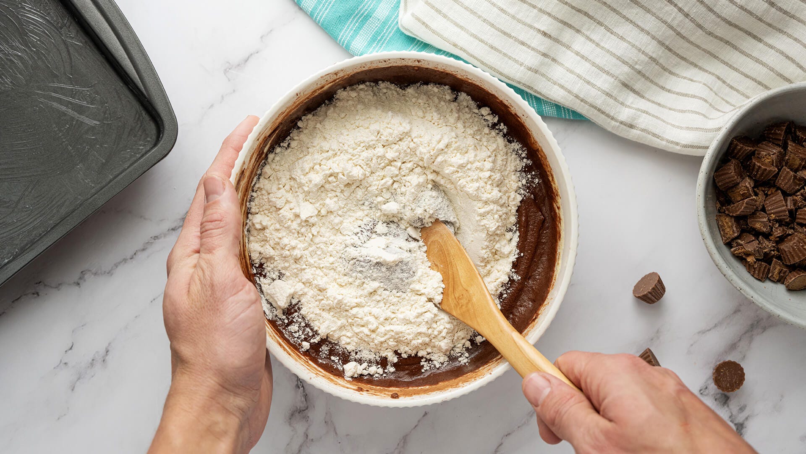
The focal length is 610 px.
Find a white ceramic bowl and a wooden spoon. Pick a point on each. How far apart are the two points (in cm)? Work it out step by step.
White ceramic bowl: at (413, 73), depth ≈ 43.2 cm
Wooden spoon: at (480, 303), depth ≈ 42.0 cm
Gap across the image ≈ 16.7 cm
Depth gap = 43.2 - 42.0 = 1.2 cm
Total distance = √(gap across the image² + depth gap²) = √(16.7² + 1.2²) = 16.7 cm
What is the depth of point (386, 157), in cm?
41.9
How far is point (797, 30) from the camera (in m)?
0.440
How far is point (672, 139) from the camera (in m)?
0.463
